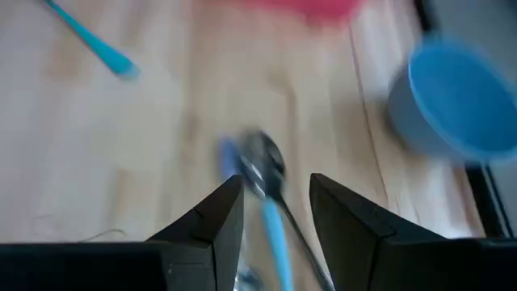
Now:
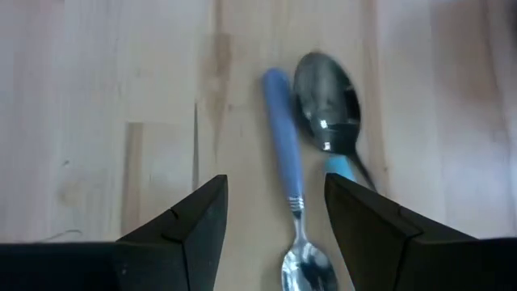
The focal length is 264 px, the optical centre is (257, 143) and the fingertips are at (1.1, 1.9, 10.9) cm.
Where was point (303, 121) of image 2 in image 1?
[245, 174]
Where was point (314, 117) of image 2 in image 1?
[253, 172]
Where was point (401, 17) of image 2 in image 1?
[313, 110]
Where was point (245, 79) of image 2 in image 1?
[205, 145]
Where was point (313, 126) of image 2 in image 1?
[252, 178]
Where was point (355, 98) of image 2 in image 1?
[282, 160]
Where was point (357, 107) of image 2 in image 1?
[282, 166]
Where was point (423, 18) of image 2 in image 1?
[327, 111]
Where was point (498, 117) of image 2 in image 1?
[379, 177]
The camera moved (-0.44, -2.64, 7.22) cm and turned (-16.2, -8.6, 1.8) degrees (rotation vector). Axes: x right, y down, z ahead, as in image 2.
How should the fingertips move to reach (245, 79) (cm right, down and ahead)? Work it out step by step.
Same point in image 1: (205, 145)
Lens distortion: small
With the camera's turn undone = (205, 145) rotated by (16.2, 8.6, -1.8) degrees = (243, 70)
Parallax in y = 70 - 79 = -9 px, too small to triangulate
Estimated depth ≈ 18.2 cm
Right of the camera = (x - centre x) * depth / focal length = (245 - 257) * 18.2 / 264 = -0.8 cm
Down from the camera = (y - centre y) * depth / focal length = (79 - 143) * 18.2 / 264 = -4.4 cm
Offset = (right, down, depth) - fingertips = (-0.8, -4.4, 18.2) - (1.1, 1.9, 10.9) = (-1.9, -6.3, 7.3) cm
Would the fingertips close on that exact spot? no
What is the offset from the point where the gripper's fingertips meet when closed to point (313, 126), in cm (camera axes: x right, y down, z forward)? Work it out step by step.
Same point in image 1: (252, 178)
Lens distortion: small
With the camera's turn undone = (252, 178) rotated by (16.2, 8.6, -1.8) degrees = (292, 102)
Parallax in y = 102 - 126 = -24 px
Pixels from centre = 102 - 143 = -41 px
Depth = (focal length * move down - pixels from centre * move ahead) / parallax = (264 * (-2.64) - (-41) * 7.22) / (-24) = (-696.96 - (-296.02)) / (-24) = -400.94 / (-24) = 16.7 cm
Right of the camera = (x - centre x) * depth / focal length = (313 - 257) * 16.7 / 264 = 3.5 cm
Down from the camera = (y - centre y) * depth / focal length = (126 - 143) * 16.7 / 264 = -1.1 cm
Offset = (right, down, depth) - fingertips = (3.5, -1.1, 16.7) - (1.1, 1.9, 10.9) = (2.4, -3.0, 5.8) cm
Would the fingertips close on that exact spot? no
